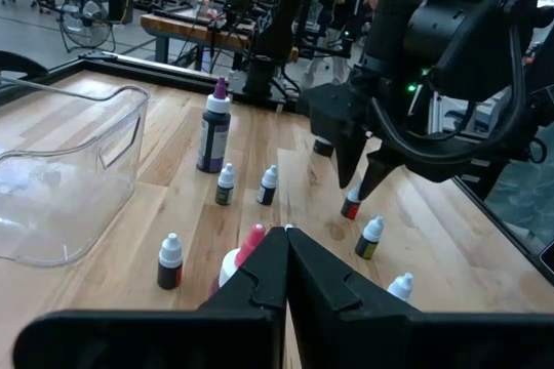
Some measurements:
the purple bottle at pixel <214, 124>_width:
3.1cm
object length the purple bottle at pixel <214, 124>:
11.8cm
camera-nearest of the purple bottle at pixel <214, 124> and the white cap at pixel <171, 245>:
the white cap
